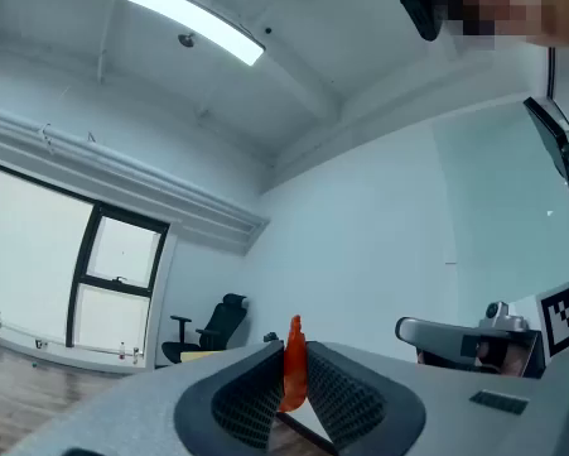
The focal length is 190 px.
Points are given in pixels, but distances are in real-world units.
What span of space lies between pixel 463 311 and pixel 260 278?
1.91 m

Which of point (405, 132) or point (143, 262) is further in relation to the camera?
point (143, 262)

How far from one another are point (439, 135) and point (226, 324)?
2607mm

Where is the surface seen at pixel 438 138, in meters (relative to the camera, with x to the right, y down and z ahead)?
(1.069, -0.662, 1.067)

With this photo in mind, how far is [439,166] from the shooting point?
1.02m

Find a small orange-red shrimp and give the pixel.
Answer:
[294, 364]

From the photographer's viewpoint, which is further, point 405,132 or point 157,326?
point 157,326

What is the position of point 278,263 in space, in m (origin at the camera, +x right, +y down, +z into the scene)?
(-0.069, 0.375, 2.001)

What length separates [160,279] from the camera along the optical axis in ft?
6.30

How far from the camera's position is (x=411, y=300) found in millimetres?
923

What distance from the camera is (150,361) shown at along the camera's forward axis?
1.60 meters

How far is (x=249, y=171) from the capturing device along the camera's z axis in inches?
111.98

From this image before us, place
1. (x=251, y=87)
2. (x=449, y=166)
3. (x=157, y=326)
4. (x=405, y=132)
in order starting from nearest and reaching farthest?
(x=449, y=166) < (x=405, y=132) < (x=157, y=326) < (x=251, y=87)

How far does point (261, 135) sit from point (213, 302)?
247.1 cm

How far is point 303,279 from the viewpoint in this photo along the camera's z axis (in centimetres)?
165.2

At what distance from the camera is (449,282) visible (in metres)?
0.79

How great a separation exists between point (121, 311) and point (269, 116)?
10.274 feet

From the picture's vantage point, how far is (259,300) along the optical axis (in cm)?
204.4
